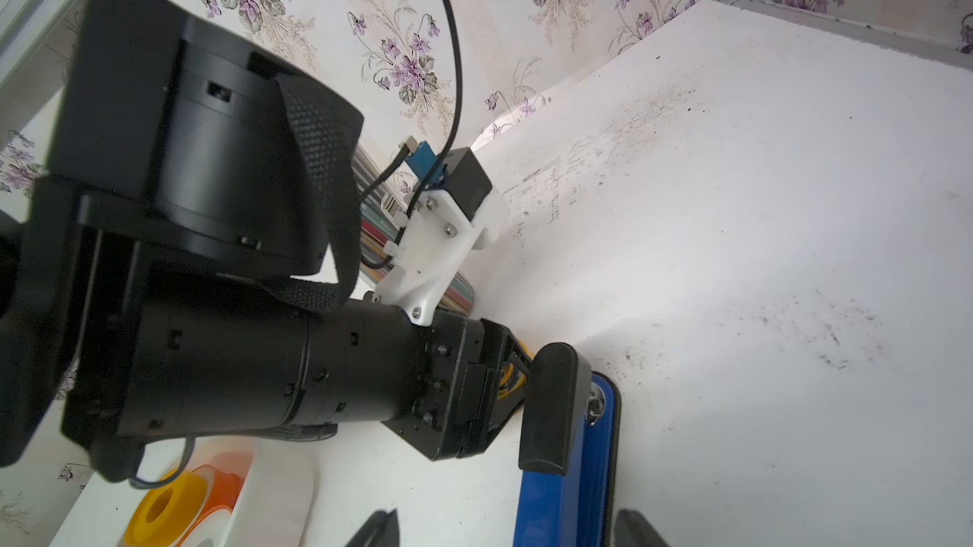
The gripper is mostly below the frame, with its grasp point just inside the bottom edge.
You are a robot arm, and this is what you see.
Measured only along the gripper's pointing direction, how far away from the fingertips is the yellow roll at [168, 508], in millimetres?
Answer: 130 mm
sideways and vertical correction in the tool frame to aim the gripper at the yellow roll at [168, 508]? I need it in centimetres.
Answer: Left 26.0 cm, then down 16.1 cm
